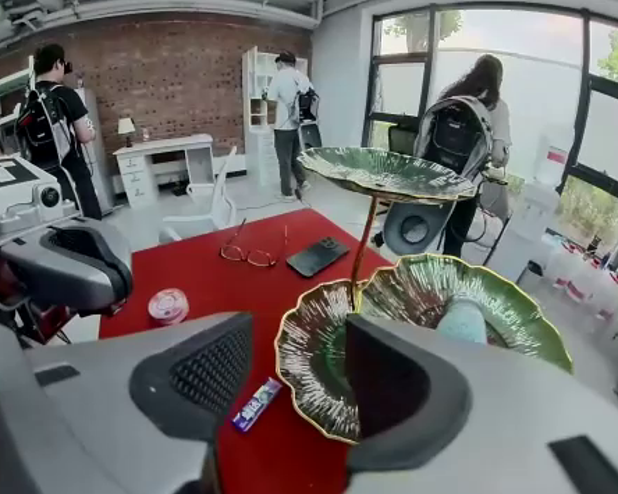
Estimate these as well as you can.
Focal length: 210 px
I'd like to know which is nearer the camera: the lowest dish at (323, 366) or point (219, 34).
lowest dish at (323, 366)

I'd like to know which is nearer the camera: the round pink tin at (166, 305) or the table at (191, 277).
round pink tin

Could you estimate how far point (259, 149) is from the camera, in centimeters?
271.7

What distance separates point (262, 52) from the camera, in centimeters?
240.5

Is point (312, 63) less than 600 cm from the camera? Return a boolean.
true

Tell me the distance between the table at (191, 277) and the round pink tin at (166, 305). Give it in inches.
4.0

